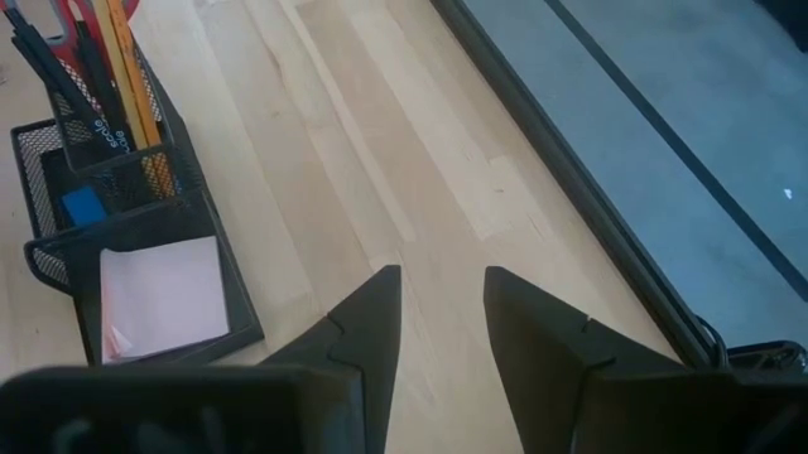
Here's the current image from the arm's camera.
How far to the side of the end effector does the organizer near [155, 218] lie?
[A] right 17.5 centimetres [B] left 17.5 centimetres
B

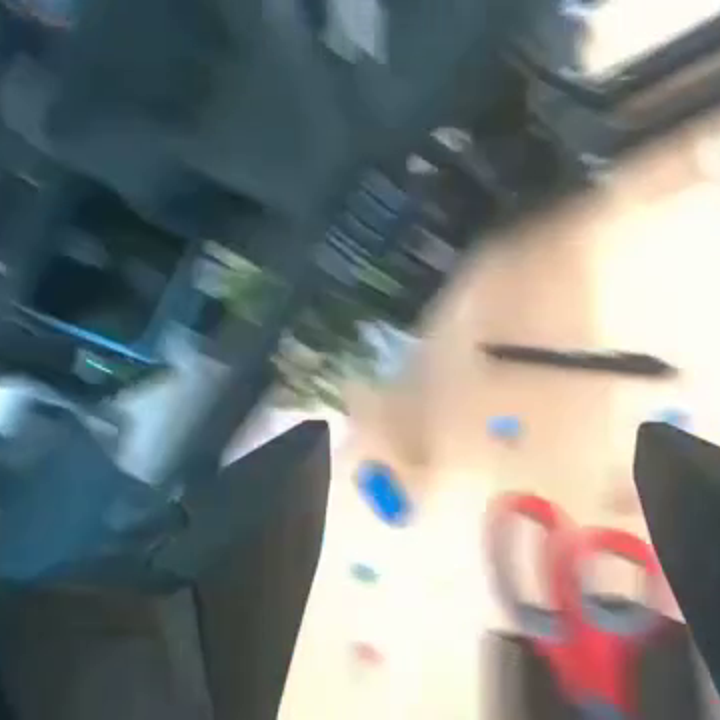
How far to the side of the end effector does the scissors lie?
[A] left 5.7 centimetres [B] right 5.7 centimetres
B

